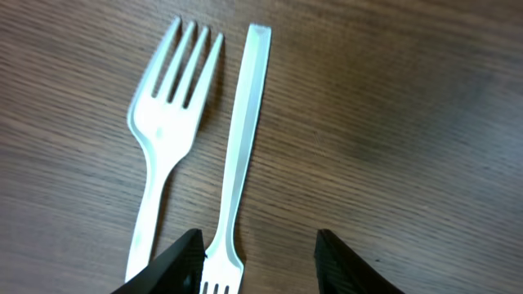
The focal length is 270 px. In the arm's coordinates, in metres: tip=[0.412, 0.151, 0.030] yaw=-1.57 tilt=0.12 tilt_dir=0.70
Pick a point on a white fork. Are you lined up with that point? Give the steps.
White fork: at (162, 122)
Spot straight below the gripper: (266, 187)
Offset right in the picture ≈ -0.040 m
Offset up in the picture ≈ 0.037 m
Picture right, in the arm's axes = (cos(yaw), sin(yaw)) = (cos(-1.57), sin(-1.57)) = (0.001, -1.000)
Picture up, in the arm's axes = (-sin(yaw), cos(yaw)) = (1.000, 0.001)
Move = offset right × picture right + offset up × picture up = -0.040 × (0.001, -1.000) + 0.037 × (1.000, 0.001) = (0.037, 0.040) m
Target = tip + move = (0.412, 0.151) + (0.037, 0.040) = (0.449, 0.191) m
Length of the move = √(0.037² + 0.040²) = 0.054 m
Lined up (within 0.02 m)? 0.054 ≥ 0.02, so no
